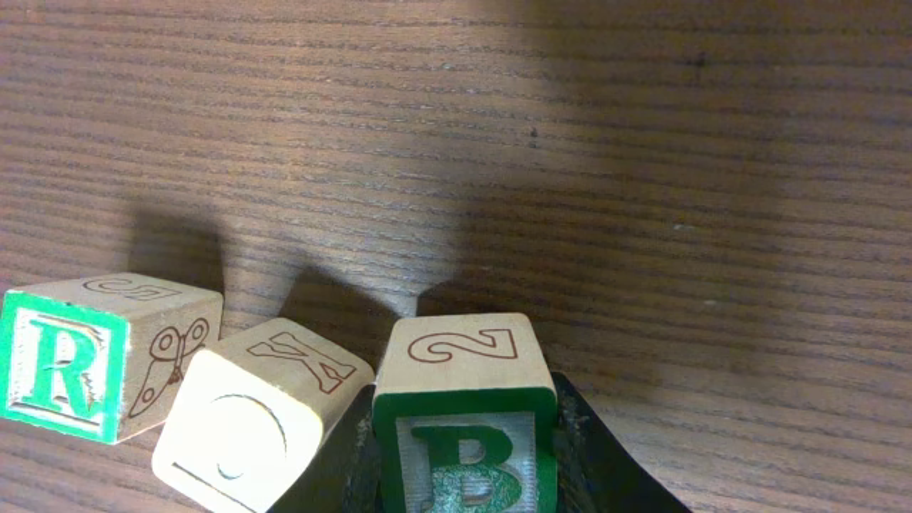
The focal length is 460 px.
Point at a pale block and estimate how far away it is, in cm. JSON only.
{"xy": [103, 334], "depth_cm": 9.1}
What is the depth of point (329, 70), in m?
0.11
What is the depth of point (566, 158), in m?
0.10
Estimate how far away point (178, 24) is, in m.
0.12
